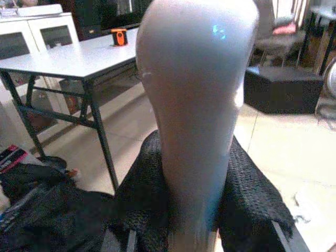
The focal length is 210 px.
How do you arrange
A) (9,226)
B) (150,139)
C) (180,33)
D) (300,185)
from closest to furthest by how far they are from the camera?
(180,33), (150,139), (9,226), (300,185)

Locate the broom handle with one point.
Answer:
(194,105)

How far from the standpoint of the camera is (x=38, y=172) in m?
0.905

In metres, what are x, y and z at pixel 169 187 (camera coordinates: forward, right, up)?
(0.064, 0.000, -0.018)

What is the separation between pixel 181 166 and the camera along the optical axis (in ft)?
0.191

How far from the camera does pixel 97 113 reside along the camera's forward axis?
80.9cm

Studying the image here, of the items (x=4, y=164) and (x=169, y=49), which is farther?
(x=4, y=164)

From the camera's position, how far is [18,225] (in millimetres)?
788

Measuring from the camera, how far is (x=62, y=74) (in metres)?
0.705

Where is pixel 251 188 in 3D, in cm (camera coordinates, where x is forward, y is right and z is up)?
(6.3, 2.4, -1.8)

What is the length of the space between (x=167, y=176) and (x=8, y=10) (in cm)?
181.2

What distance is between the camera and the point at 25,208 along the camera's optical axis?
32.35 inches

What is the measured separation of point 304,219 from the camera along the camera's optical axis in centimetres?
90.9

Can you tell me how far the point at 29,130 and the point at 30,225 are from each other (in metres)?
0.614

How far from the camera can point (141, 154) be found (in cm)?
7.2

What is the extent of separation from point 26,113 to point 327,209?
154.5 centimetres
